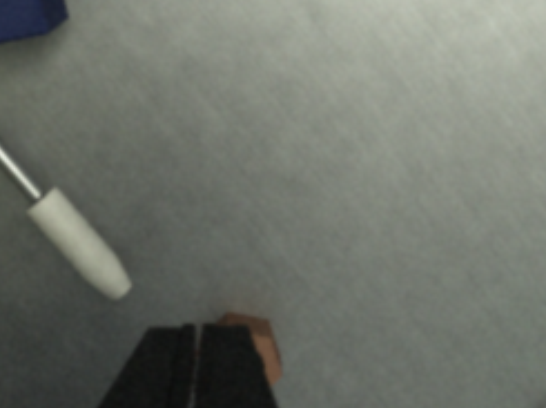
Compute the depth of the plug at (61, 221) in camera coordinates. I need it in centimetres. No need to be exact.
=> 18 centimetres.
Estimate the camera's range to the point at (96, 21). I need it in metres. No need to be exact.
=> The point at (96, 21) sits about 0.17 metres away.
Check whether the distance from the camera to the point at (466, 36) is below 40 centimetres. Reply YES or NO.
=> YES
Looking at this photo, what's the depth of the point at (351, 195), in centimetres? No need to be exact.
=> 19 centimetres.
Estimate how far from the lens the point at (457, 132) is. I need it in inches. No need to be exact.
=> About 7 inches.
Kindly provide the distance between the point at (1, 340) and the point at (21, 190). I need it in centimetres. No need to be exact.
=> Roughly 4 centimetres in a straight line.
